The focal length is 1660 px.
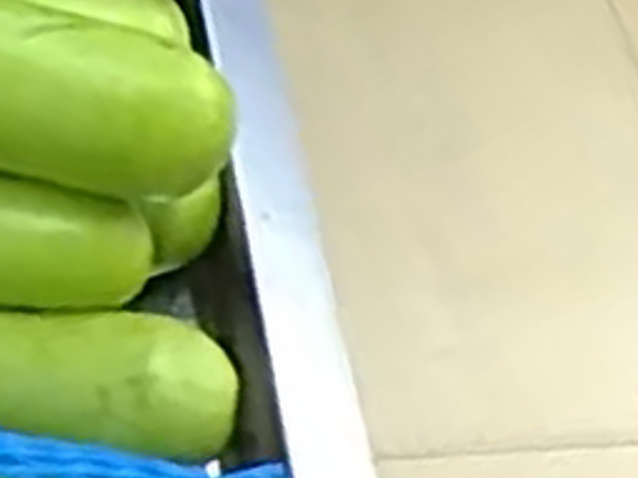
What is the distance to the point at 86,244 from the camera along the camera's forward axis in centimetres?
69.0

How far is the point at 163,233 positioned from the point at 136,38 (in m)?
0.107

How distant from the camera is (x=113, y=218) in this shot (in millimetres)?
688

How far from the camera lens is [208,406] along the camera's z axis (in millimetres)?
682

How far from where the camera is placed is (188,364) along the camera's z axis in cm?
68.2

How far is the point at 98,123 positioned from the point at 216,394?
0.397ft

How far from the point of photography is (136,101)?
0.669 meters

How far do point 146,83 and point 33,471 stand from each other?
0.228 metres

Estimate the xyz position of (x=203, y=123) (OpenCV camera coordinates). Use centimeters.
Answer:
(-4.7, -4.7, 68.0)

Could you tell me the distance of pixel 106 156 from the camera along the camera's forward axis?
0.676 meters

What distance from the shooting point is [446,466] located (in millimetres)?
1663

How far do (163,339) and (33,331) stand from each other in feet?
0.176

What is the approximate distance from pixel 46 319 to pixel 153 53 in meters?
0.119

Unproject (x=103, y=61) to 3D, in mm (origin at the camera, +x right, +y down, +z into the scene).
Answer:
(-86, -71, 662)

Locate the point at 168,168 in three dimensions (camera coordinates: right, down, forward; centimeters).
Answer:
(-6.2, -2.9, 68.4)

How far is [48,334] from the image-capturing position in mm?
680

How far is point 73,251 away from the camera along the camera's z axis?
690mm
